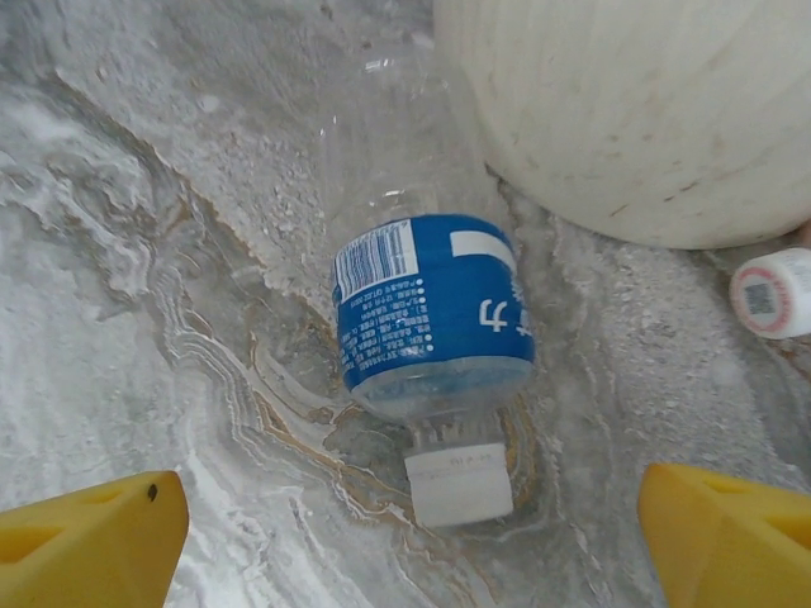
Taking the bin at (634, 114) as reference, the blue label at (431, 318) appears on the left side in the photo.
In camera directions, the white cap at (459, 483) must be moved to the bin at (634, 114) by 53 millimetres right, 108 millimetres up and 6 millimetres forward.
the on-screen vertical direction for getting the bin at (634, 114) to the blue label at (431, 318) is down
